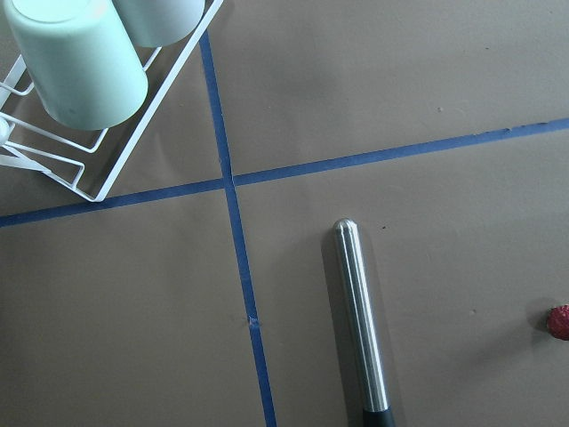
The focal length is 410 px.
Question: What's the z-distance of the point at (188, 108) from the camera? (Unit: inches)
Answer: 15.2 inches

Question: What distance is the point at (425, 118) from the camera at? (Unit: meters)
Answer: 0.384 meters

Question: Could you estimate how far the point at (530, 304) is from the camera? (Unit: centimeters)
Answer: 38.5 centimeters

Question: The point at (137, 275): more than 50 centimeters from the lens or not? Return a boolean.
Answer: false

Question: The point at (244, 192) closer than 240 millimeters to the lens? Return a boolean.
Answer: false

